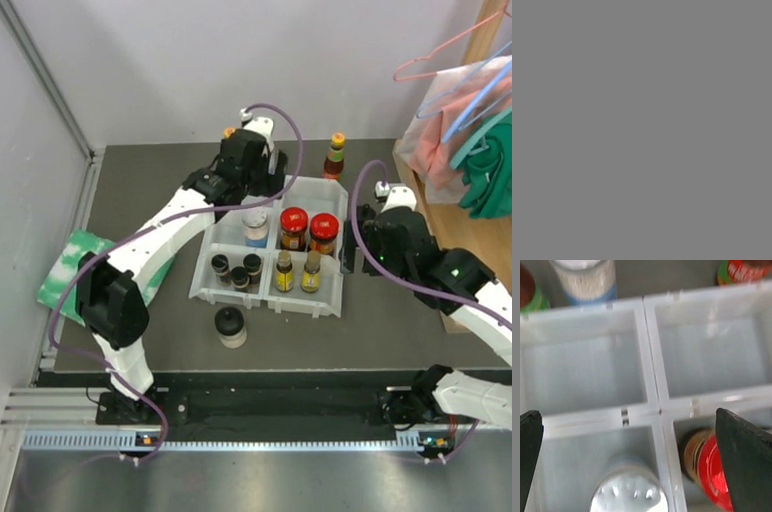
Of pixel [542, 353] and the tray near [644, 359], which sits deeper in the scene? Use a full sentence.
Answer:
Comparing how far pixel [542, 353] and the tray near [644, 359] are from the camera, the farther is pixel [542, 353].
From the camera's point of view, which is nearer: pixel [698, 277] or pixel [663, 401]? Use a full sentence.
Answer:
Looking at pixel [698, 277] and pixel [663, 401], the camera sits closer to pixel [663, 401].
The tray near [644, 359] is how far from pixel [608, 497] (millimeters)? Roughly is fine. Use a full sentence.
Answer:
The distance of pixel [608, 497] from the tray near [644, 359] is about 143 mm.
How far does pixel [603, 386] lie from the point of view of this shot (millimeters)? Roughly is fine. Use a full sentence.
Answer:
Along the camera's viewing axis, pixel [603, 386] is 373 mm out.
What's the range from the camera to pixel [608, 497] (millimeters)? Roughly is fine. Use a full sentence.
Answer:
The depth of pixel [608, 497] is 211 mm.
